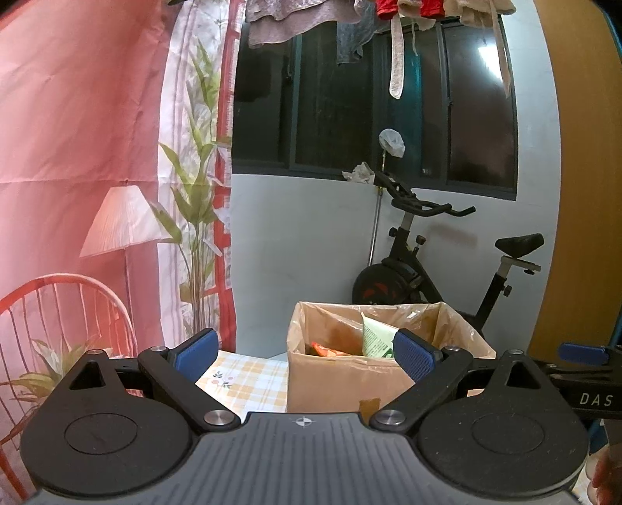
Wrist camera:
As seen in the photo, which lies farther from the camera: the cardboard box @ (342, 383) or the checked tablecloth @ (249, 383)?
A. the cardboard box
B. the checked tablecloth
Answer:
B
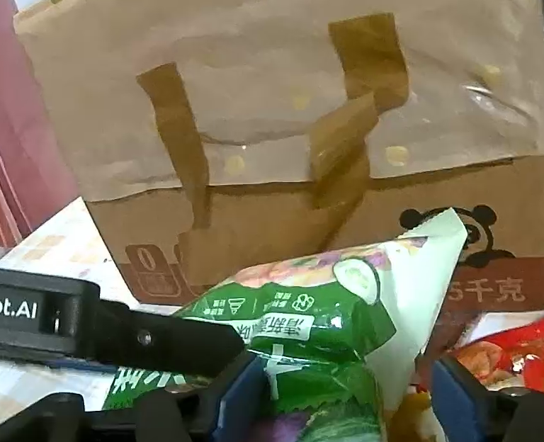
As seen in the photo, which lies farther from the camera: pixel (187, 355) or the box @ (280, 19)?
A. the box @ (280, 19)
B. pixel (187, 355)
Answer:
A
